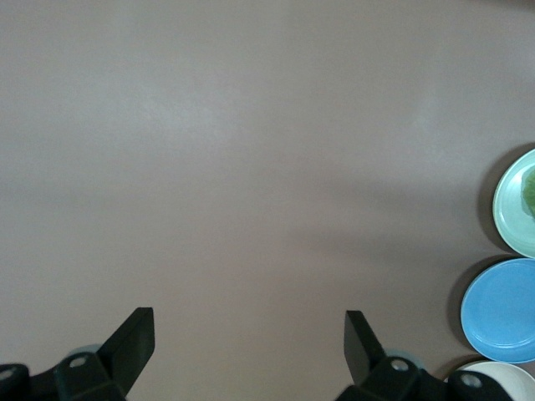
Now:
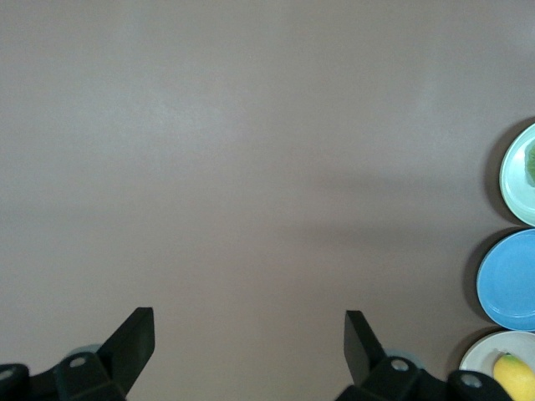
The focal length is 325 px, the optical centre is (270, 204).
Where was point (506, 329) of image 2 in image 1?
[488, 359]
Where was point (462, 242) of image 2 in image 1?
[450, 266]
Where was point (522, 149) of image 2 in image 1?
[518, 175]
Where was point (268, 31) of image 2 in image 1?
[266, 32]
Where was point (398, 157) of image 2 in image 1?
[390, 173]
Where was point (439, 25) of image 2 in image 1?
[442, 40]
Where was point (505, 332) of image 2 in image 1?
[485, 362]
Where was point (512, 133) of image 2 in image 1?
[510, 157]
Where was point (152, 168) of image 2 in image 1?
[136, 163]
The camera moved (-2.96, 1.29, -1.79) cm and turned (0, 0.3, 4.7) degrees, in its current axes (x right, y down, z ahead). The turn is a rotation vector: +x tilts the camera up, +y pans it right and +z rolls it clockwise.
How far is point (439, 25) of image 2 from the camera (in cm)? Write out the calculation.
Match in image 1: (442, 40)
Lens distortion: small
Corrected for the turn = (442, 40) rotated by (0, -0.3, -4.7) degrees = (426, 27)
Shift in x = 426 - 439 = -13 px
Pixels from centre = 426 - 270 = 156 px
Depth = (focal length * move right - pixels from centre * move ahead) / shift = (325 * (-2.96) - 156 * (-1.79)) / (-13) = (-962 - (-279.24)) / (-13) = -682.76 / (-13) = 52.5 cm
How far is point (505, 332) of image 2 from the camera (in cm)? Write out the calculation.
Match in image 1: (485, 362)
Lens distortion: small
Corrected for the turn = (485, 362) rotated by (0, -0.3, -4.7) degrees = (495, 343)
Shift in y = 343 - 332 = 11 px
Pixels from centre = 343 - 204 = 139 px
Depth = (focal length * move down - pixels from centre * move ahead) / shift = (325 * 1.29 - 139 * (-1.79)) / 11 = (419.25 - (-248.81)) / 11 = 668.06 / 11 = 60.7 cm
